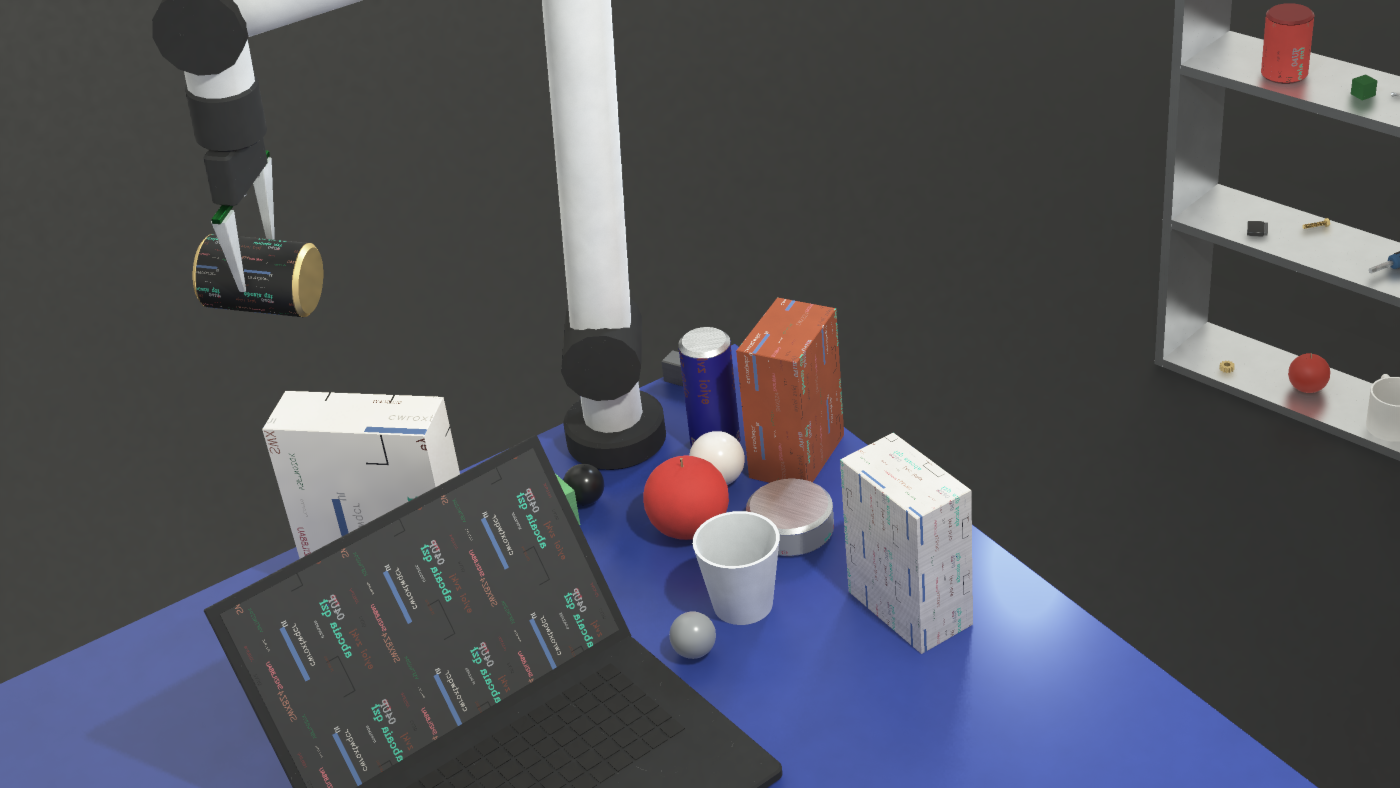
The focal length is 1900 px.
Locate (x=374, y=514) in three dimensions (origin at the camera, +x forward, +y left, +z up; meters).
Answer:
(1.800, 0.308, -0.114)

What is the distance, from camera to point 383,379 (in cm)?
372.8

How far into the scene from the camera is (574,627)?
1.735 metres

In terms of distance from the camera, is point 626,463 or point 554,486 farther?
point 626,463

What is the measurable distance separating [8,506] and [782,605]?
2.189 m

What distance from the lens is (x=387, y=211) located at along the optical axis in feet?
13.984

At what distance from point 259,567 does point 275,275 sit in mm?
297

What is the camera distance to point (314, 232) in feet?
13.837

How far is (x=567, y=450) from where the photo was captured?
201.7 cm

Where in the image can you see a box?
(791, 391)

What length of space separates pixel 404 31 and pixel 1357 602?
302.4 centimetres

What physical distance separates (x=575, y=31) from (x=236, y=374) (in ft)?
7.392

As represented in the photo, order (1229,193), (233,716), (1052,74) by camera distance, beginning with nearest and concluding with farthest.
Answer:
(233,716) → (1229,193) → (1052,74)

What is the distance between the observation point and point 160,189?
4447mm

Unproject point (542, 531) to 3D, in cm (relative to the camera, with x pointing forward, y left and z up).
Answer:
(172.9, 14.3, -12.5)

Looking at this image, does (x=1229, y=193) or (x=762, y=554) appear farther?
(x=1229, y=193)

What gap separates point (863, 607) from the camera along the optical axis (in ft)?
5.835

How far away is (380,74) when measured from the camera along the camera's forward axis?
483.2 centimetres
